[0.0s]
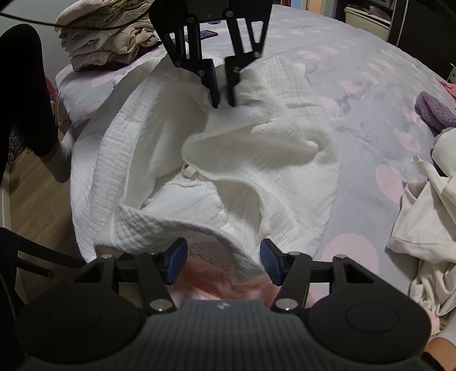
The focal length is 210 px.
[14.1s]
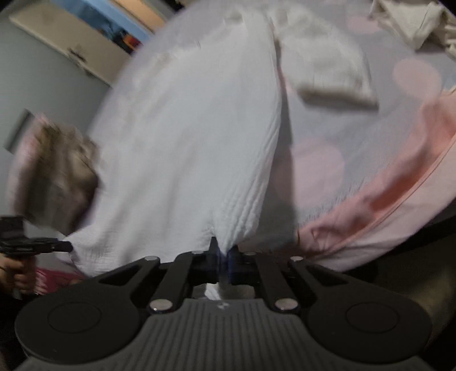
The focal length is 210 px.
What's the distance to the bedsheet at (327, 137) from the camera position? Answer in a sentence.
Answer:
It's 178 millimetres away.
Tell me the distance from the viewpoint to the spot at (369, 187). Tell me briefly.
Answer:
Close to 138 millimetres.
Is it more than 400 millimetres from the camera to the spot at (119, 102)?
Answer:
Yes
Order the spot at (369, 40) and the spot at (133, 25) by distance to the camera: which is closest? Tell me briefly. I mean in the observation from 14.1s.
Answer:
Closer: the spot at (369, 40)
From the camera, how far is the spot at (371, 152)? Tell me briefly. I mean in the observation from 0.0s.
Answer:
306 millimetres or so.
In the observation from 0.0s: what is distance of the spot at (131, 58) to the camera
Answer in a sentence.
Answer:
It's about 450 millimetres away.
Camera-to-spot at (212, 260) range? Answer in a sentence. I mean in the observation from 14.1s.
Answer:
That's 99 millimetres.
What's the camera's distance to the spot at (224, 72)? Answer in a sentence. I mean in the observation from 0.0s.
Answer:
I'd estimate 231 millimetres.
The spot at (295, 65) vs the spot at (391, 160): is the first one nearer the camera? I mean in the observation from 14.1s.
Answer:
No
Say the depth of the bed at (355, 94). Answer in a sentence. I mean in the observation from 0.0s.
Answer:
It's 407 millimetres away.
